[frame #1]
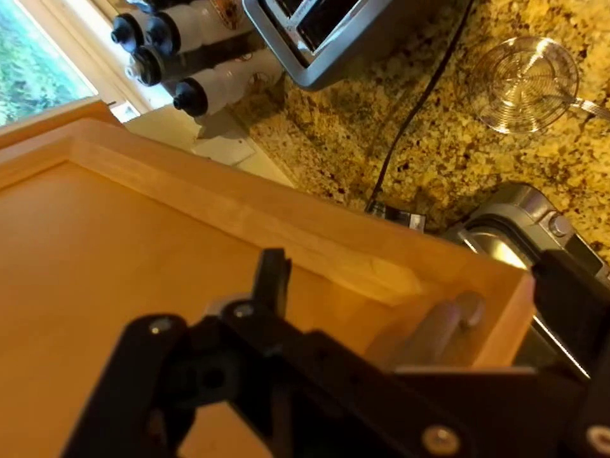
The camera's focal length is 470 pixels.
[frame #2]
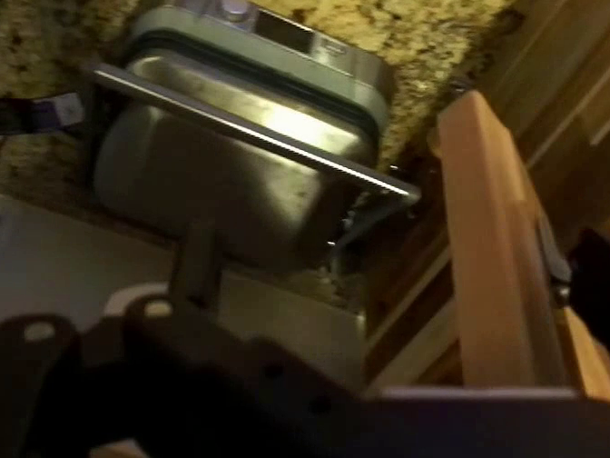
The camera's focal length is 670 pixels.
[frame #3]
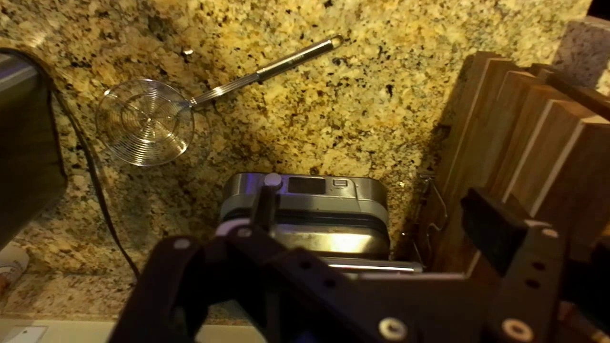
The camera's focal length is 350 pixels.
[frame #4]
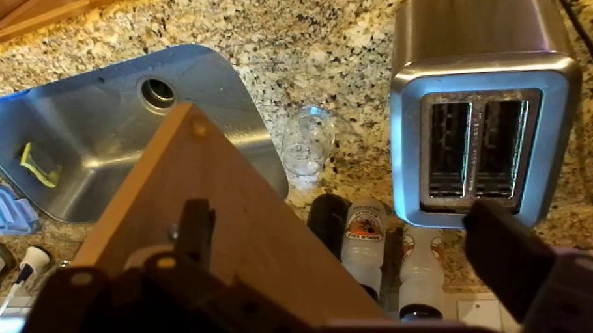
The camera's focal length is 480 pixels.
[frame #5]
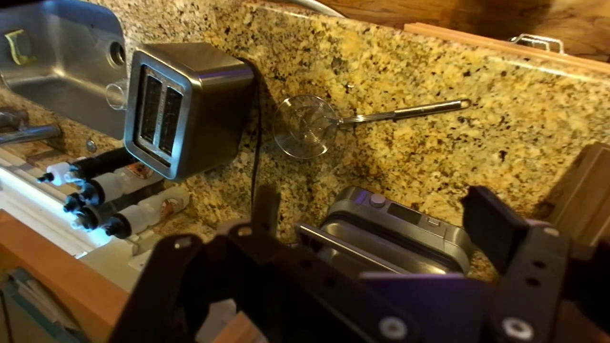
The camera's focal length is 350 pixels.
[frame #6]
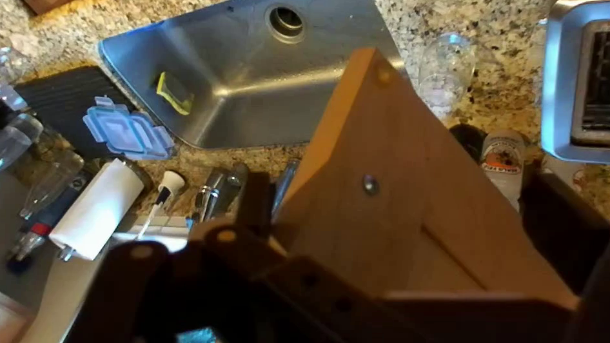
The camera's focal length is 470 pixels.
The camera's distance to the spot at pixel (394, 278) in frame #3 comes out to 98 millimetres.
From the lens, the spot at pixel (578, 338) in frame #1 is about 130 millimetres away.
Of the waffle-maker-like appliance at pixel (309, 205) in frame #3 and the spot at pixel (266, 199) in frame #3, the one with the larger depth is the waffle-maker-like appliance at pixel (309, 205) in frame #3.
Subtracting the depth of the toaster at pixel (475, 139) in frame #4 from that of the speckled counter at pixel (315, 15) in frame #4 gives 137 millimetres.
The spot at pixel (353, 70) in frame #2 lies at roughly 726 millimetres from the camera.
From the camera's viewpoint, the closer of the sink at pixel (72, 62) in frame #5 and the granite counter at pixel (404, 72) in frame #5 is the granite counter.
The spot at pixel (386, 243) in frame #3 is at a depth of 585 millimetres.
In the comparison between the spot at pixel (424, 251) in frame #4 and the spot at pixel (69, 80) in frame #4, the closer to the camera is the spot at pixel (424, 251) in frame #4.
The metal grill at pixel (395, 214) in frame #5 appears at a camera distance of 707 millimetres.
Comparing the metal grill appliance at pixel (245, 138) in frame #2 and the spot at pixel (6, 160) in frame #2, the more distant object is the spot at pixel (6, 160) in frame #2.
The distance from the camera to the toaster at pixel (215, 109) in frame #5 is 727 millimetres.
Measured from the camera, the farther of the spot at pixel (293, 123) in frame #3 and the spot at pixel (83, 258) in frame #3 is the spot at pixel (83, 258) in frame #3.
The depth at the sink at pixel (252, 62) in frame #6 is 1380 millimetres.
